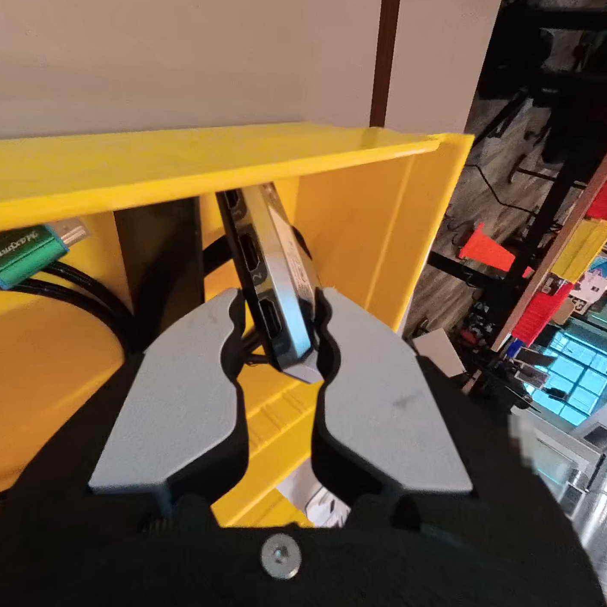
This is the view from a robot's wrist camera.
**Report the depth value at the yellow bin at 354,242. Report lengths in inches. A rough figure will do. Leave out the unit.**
10

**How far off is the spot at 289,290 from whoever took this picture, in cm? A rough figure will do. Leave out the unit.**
12

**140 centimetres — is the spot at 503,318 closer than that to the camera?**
no

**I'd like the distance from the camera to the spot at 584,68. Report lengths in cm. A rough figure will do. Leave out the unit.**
159

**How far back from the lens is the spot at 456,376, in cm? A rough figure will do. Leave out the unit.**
315

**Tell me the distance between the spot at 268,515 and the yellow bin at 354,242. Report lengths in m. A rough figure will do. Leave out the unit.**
0.38

